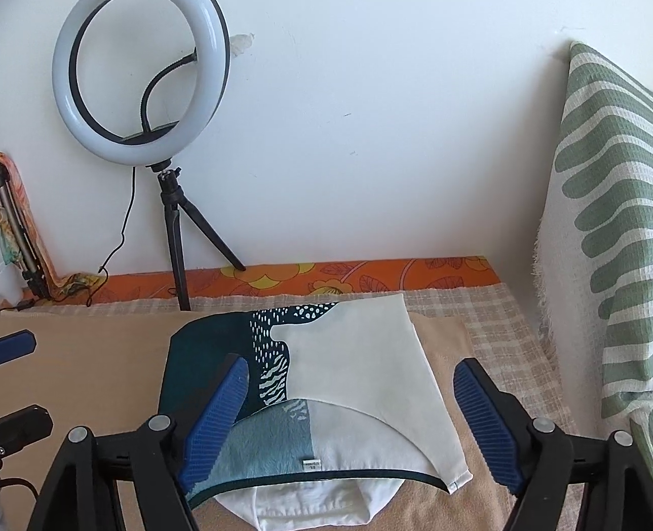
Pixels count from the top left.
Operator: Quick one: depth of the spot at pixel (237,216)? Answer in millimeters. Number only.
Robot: 460
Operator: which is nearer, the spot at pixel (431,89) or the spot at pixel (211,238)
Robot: spot at pixel (431,89)
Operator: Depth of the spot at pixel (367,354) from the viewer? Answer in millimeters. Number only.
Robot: 318
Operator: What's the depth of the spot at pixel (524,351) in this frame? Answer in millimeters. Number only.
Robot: 349
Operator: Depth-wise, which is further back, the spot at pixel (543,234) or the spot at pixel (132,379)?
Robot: spot at pixel (543,234)
